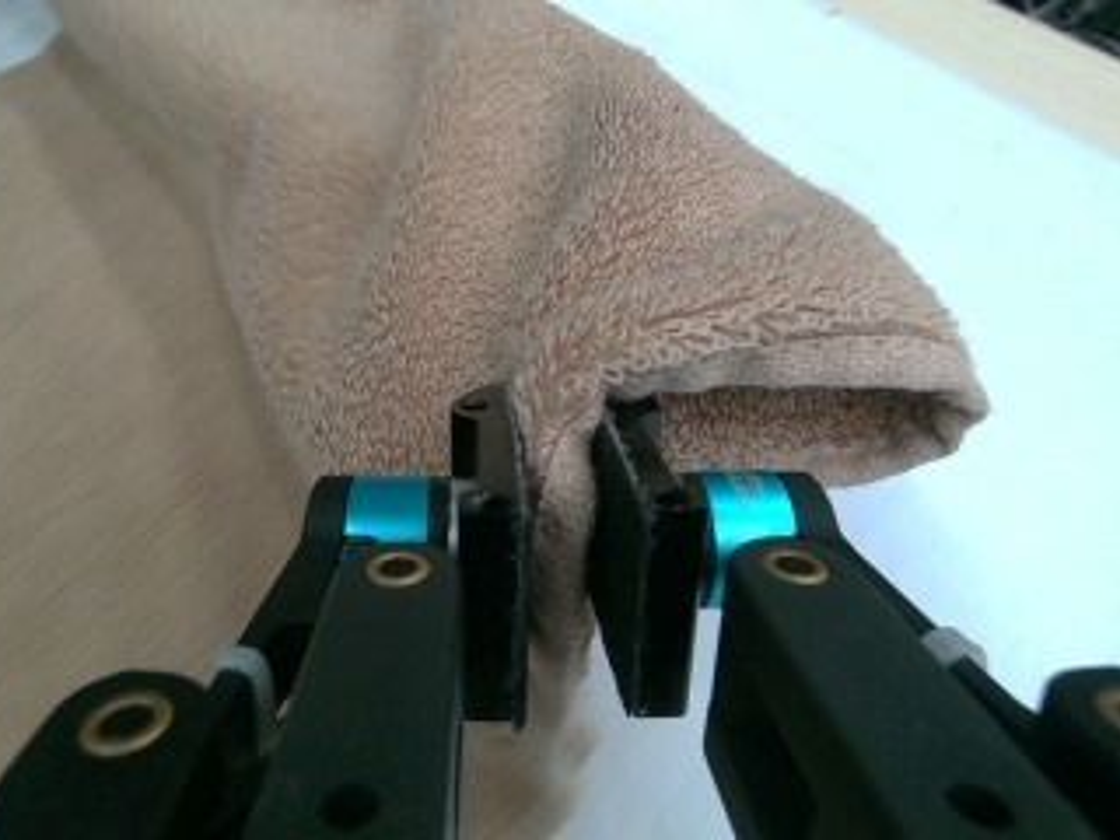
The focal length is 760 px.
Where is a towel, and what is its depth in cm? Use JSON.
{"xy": [498, 218], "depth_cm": 14.6}
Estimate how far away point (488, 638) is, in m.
0.08
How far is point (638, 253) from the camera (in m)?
0.12
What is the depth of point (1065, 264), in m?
0.21
